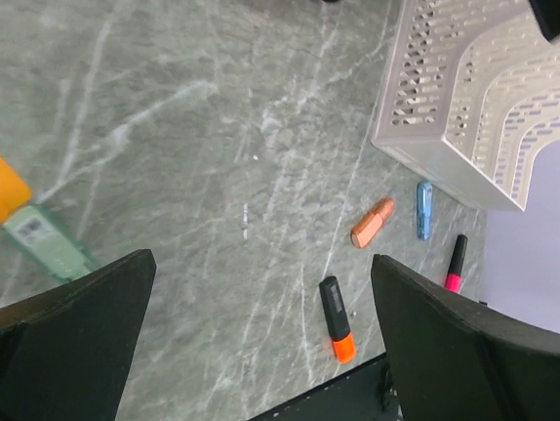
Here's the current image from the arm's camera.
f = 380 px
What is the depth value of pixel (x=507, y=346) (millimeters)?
62 mm
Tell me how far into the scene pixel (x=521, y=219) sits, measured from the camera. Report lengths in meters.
0.736 m
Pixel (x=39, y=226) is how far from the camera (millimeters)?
223 mm
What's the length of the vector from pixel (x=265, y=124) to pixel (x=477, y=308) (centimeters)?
28.5 cm
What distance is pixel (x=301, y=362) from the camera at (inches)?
16.3 in
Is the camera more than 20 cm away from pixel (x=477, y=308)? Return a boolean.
False
